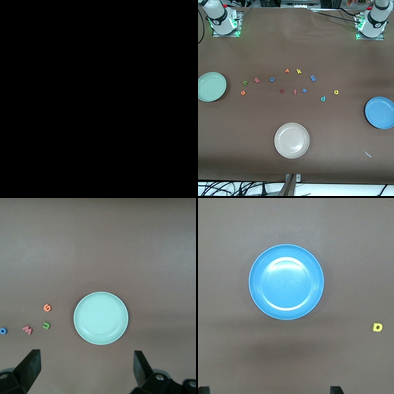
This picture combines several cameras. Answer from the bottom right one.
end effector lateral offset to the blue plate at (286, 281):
Right 17 millimeters.
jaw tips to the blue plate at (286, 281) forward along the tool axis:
399 millimeters.
